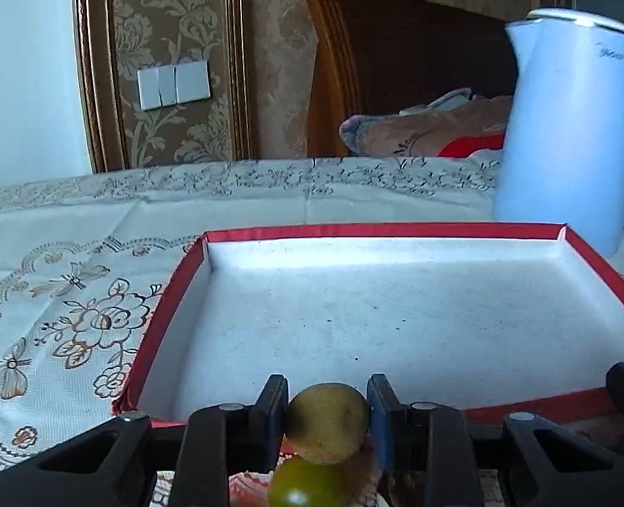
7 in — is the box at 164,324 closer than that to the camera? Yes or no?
No
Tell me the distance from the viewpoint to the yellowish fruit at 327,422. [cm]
I'd estimate 13.1 cm.
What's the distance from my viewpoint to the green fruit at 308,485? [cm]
Roughly 16.1 cm from the viewpoint.
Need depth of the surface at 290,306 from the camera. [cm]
Somewhere near 31.4 cm.
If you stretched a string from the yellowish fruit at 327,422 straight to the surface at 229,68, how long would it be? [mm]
Just about 1025 mm.
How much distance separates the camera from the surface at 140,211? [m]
Approximately 0.483 m.
